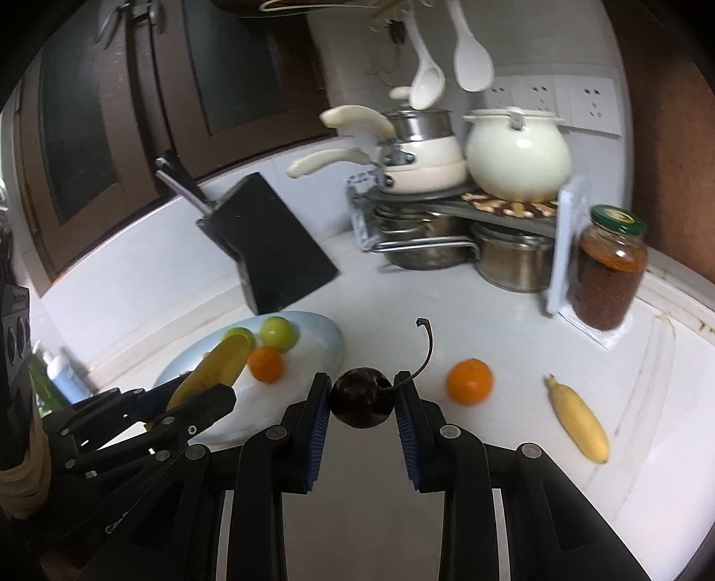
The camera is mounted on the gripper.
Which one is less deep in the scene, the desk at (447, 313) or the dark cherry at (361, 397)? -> dark cherry
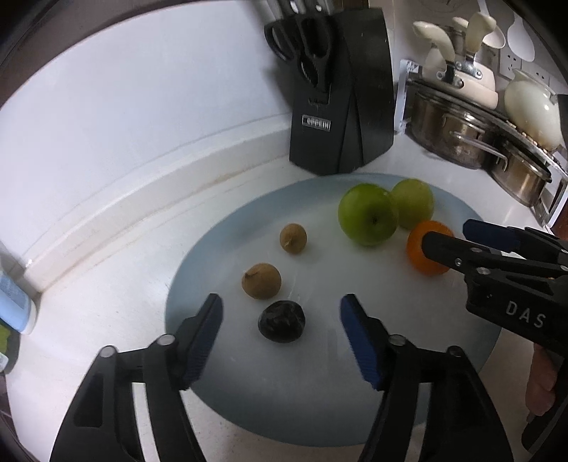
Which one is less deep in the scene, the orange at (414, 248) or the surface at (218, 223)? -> orange at (414, 248)
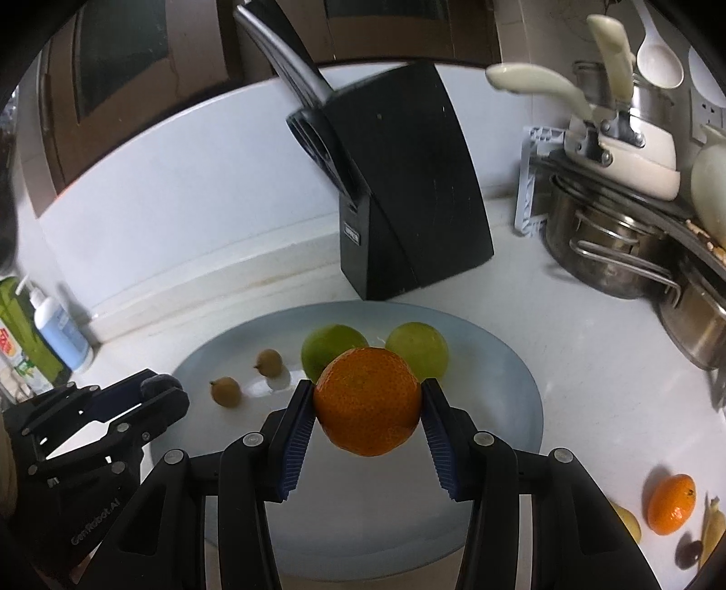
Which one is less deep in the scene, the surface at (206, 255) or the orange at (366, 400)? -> orange at (366, 400)
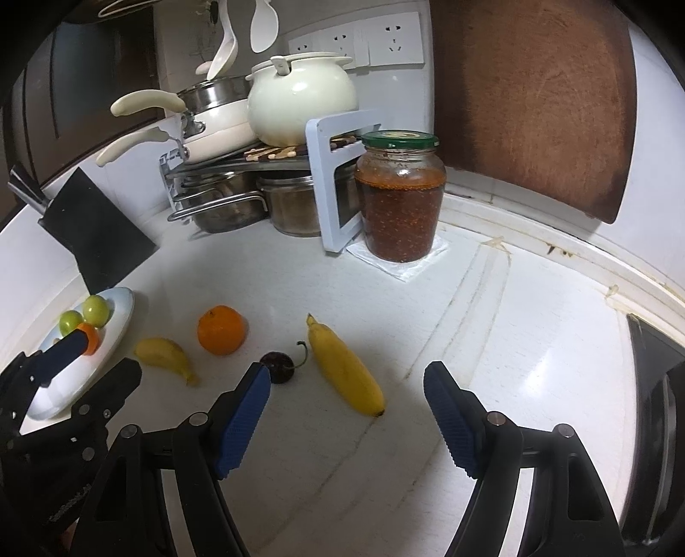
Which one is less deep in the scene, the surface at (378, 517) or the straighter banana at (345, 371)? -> surface at (378, 517)
